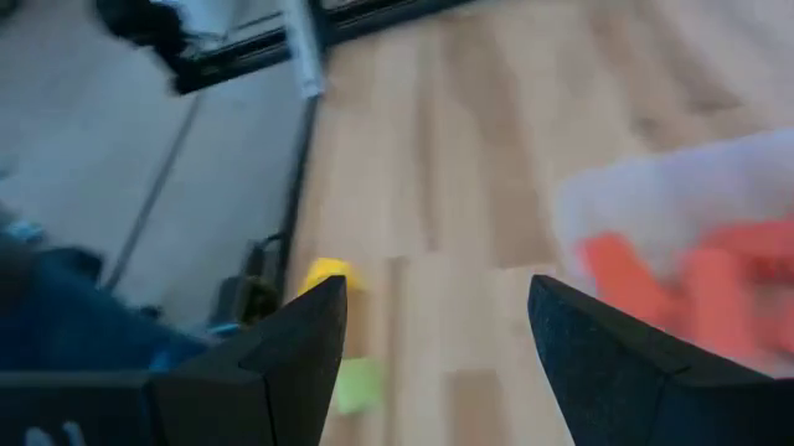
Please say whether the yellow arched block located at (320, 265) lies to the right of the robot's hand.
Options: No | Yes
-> No
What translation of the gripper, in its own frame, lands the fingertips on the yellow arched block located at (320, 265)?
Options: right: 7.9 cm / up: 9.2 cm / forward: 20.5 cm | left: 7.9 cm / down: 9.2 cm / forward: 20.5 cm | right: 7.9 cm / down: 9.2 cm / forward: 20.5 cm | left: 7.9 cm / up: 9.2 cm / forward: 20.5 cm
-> left: 7.9 cm / down: 9.2 cm / forward: 20.5 cm
